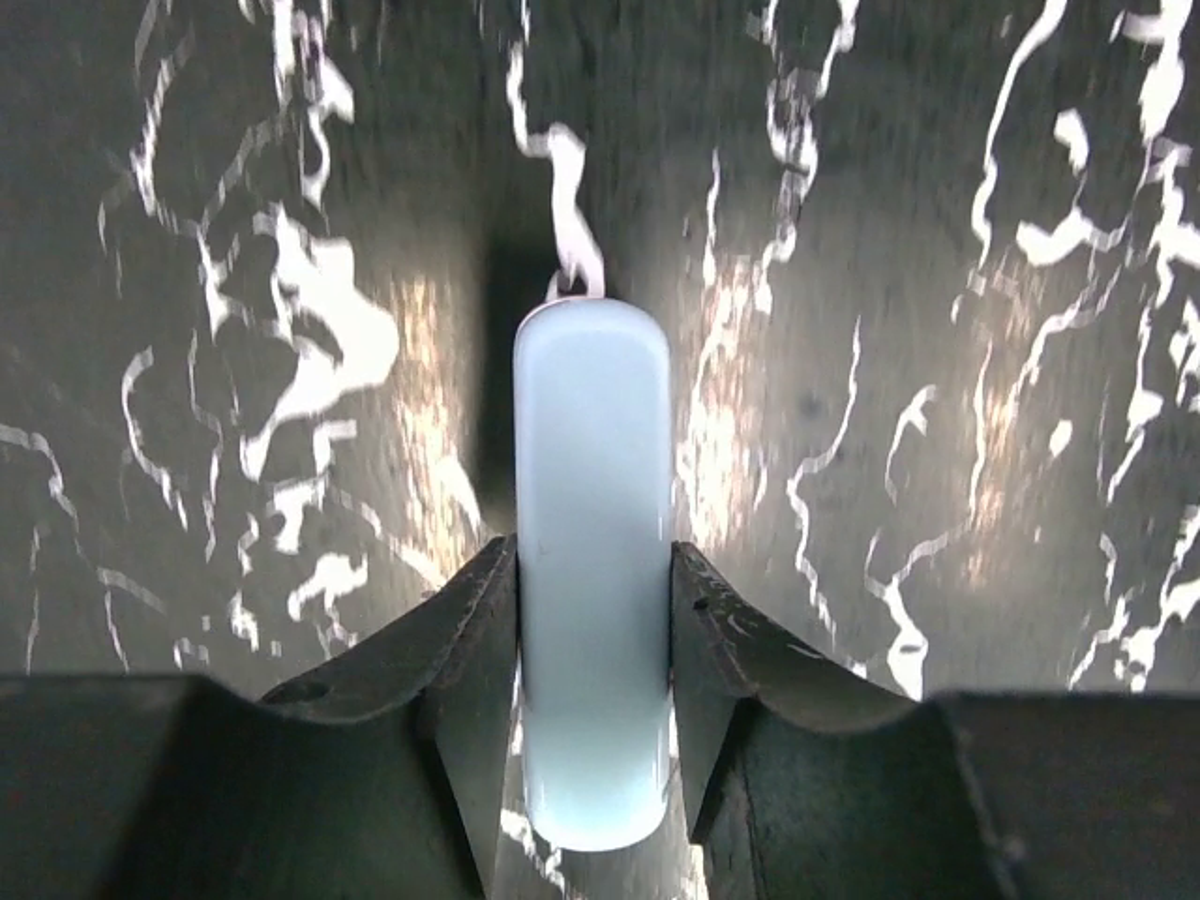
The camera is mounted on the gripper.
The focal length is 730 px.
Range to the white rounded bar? I'd say 5 inches.
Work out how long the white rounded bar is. Around 4 inches long.
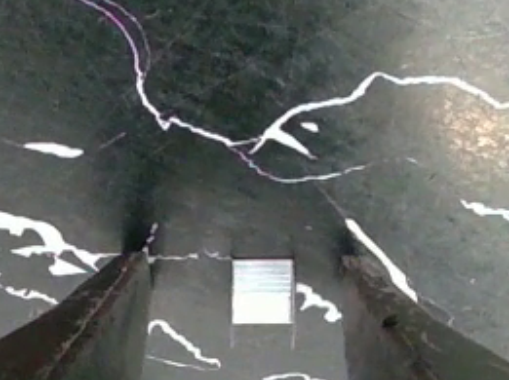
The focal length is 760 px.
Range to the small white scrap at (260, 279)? I'd say 6 inches.
